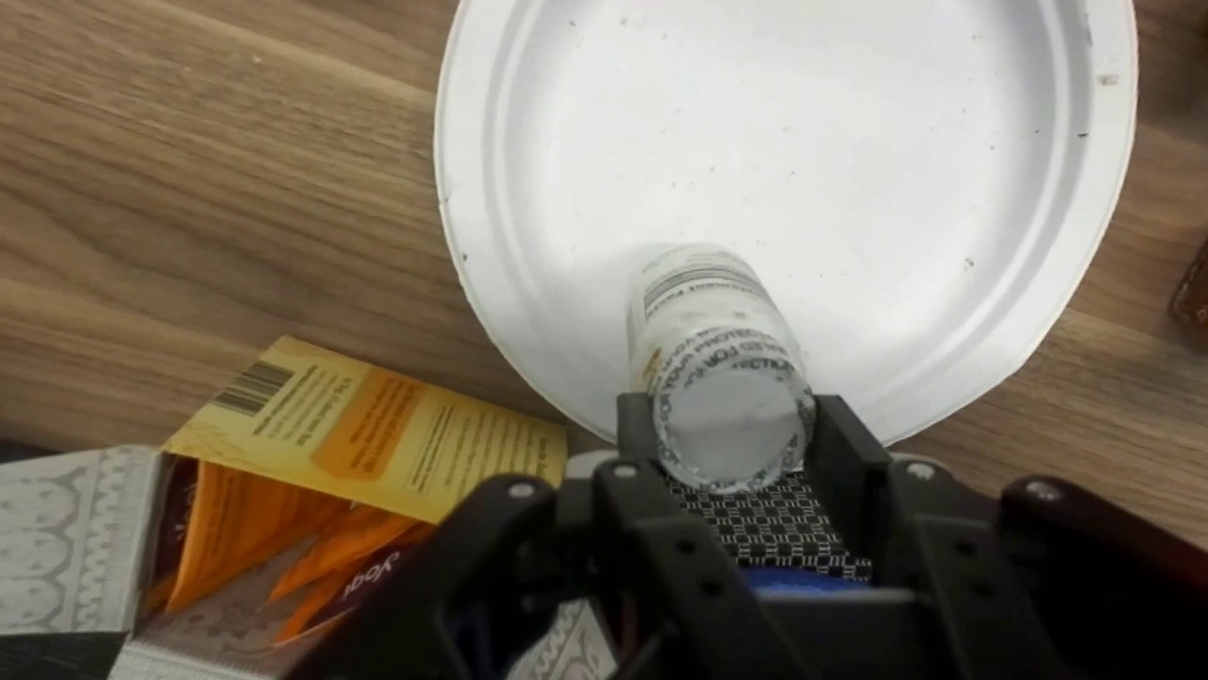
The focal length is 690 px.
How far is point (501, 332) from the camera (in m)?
0.238
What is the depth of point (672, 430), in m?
0.169
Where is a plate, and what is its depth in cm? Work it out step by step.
Position in the image: (801, 124)
Endpoints: (443, 221), (1108, 221)
Apparent size = 1108 - 443 = 665 px
Physical size ≈ 21.5 cm
Depth = focal length · physical size / apparent size = 690 · 21.5 / 665 = 22.3 cm
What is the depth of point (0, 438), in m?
0.263
